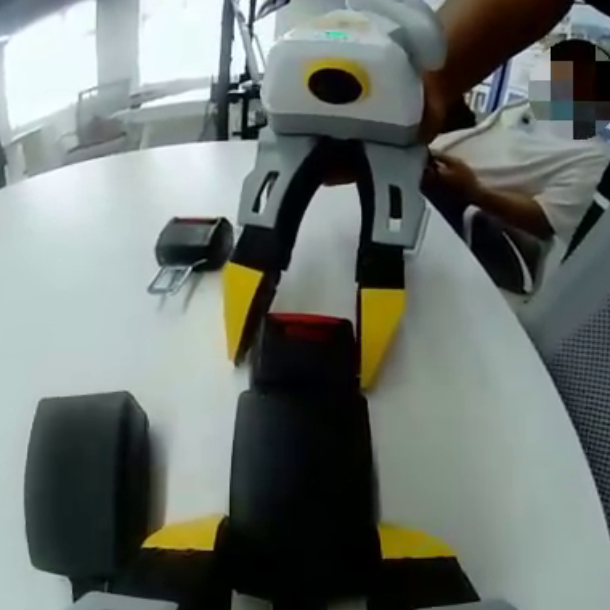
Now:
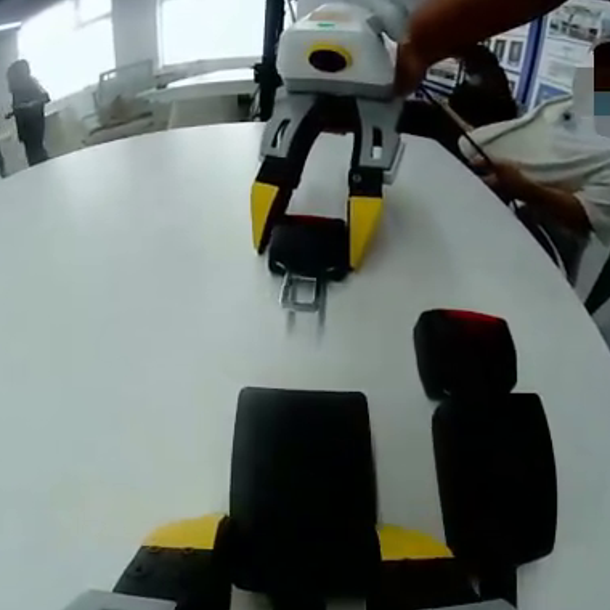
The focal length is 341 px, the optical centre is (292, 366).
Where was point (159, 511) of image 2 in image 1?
[19, 489]
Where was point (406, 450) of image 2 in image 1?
[227, 451]
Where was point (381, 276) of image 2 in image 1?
hidden
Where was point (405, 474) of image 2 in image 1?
[220, 475]
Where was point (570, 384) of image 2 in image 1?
[467, 385]
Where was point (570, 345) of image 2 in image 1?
[477, 343]
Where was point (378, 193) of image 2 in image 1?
moved
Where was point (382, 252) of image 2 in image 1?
hidden
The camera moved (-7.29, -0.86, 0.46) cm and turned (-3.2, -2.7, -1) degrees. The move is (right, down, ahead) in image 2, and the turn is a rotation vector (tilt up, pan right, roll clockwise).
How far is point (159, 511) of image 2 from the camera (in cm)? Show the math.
Match in image 1: (19, 489)
Lens distortion: too large to triangulate
Depth ≈ 12.2 cm
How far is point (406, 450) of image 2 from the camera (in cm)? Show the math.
Match in image 1: (227, 451)
Lens distortion: too large to triangulate
Depth ≈ 14.2 cm
